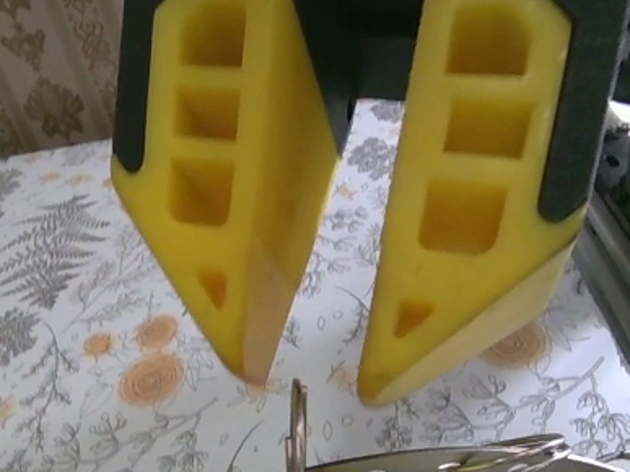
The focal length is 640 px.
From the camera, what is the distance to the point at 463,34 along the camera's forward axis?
92mm

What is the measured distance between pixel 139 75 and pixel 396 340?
0.057 m

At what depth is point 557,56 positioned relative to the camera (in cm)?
8.6

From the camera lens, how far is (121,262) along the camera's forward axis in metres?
0.468

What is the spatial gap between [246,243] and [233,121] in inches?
0.83

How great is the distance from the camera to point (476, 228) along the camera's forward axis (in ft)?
0.304

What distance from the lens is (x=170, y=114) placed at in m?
0.099

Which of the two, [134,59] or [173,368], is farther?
[173,368]

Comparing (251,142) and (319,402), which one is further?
(319,402)

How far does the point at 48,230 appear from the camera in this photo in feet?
1.725

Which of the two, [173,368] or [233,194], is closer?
[233,194]

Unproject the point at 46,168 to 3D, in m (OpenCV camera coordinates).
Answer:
(-0.269, -0.067, 0.628)

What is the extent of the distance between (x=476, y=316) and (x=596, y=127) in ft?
0.094

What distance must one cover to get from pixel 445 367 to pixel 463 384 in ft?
0.791

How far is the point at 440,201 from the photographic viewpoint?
0.090 m

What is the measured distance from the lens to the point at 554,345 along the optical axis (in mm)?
334

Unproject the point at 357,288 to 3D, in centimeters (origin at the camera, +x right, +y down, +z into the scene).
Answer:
(2.6, 3.4, 39.8)

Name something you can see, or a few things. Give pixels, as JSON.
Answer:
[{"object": "thin ring", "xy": [293, 422]}]
